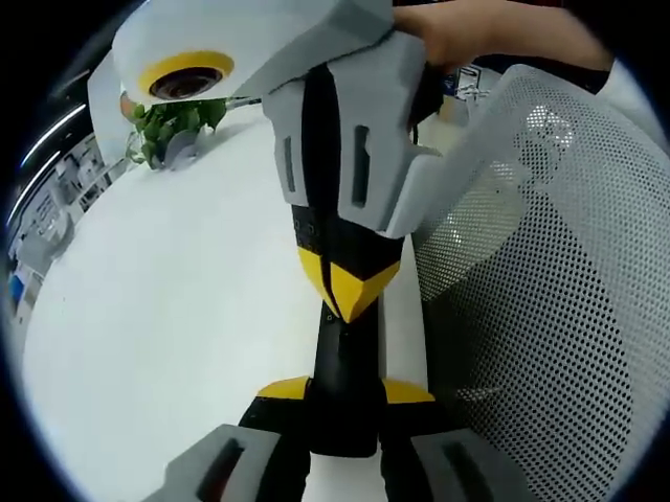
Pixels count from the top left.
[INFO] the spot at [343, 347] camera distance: 12 cm
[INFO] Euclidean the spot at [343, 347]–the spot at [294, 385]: 3 cm
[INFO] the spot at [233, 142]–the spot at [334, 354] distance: 56 cm
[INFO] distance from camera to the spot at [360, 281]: 9 cm
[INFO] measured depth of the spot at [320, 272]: 11 cm
